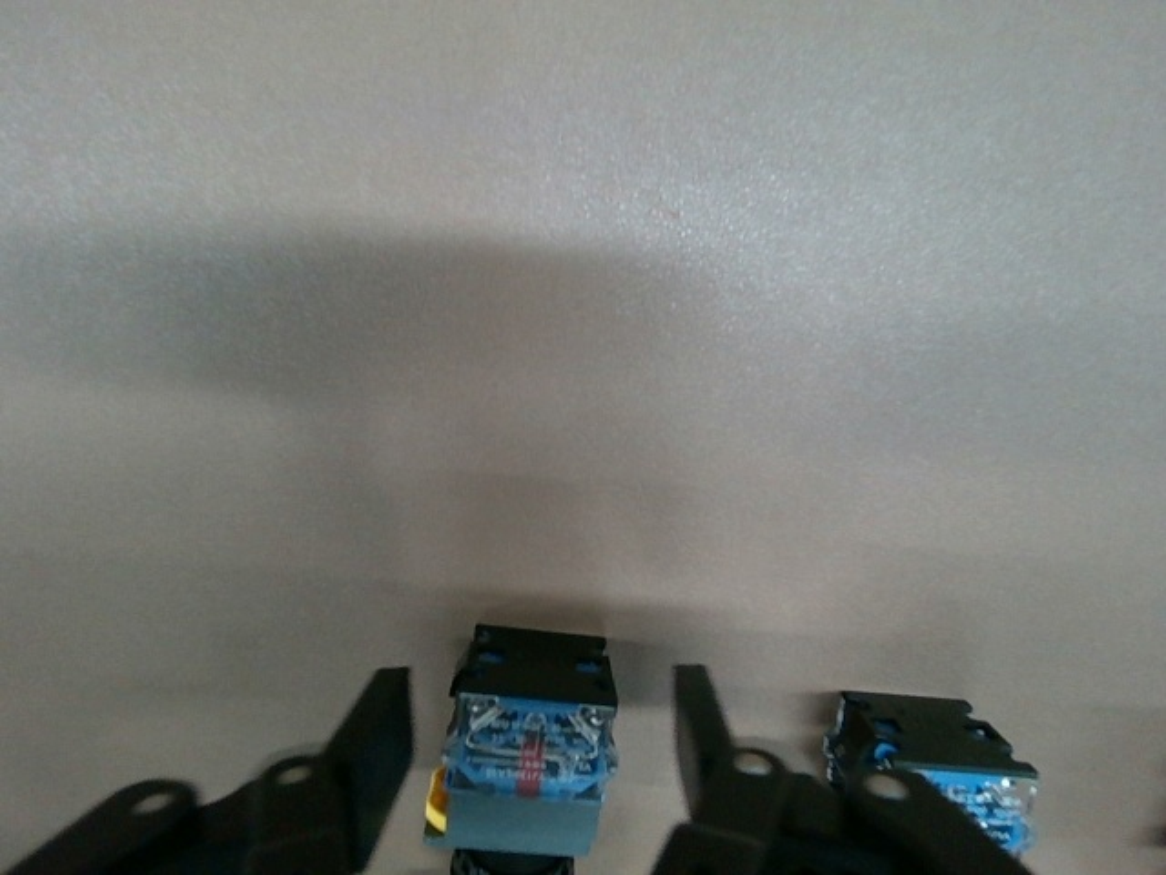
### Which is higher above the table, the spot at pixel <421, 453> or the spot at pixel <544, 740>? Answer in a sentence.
It's the spot at pixel <544, 740>.

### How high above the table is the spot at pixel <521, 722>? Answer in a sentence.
Its height is 2.6 centimetres.

